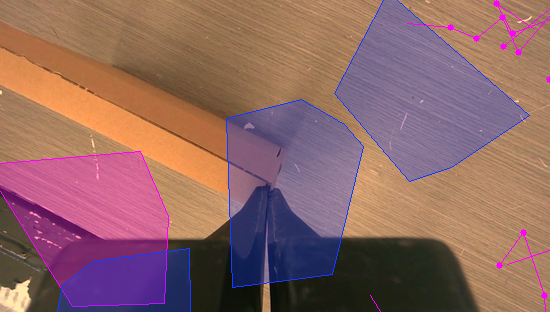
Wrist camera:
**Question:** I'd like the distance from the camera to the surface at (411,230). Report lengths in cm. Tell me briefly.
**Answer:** Approximately 29.0 cm.

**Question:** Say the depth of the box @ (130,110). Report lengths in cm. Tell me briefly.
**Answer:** Roughly 15.2 cm.

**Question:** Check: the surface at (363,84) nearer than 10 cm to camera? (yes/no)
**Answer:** no

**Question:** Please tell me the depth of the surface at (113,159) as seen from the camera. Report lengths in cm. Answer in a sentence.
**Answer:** The camera is 30.4 cm from the surface at (113,159).

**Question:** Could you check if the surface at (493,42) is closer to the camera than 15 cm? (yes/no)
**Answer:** no

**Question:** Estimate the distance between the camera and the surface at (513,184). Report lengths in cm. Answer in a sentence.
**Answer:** I'd estimate 27.6 cm.

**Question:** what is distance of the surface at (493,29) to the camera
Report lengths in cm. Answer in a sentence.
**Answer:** Its depth is about 25.8 cm.

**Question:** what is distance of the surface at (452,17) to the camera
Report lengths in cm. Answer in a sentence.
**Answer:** It's 25.9 cm away.

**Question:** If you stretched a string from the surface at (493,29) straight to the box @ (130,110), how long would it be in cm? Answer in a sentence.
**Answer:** The distance is about 31.7 cm.

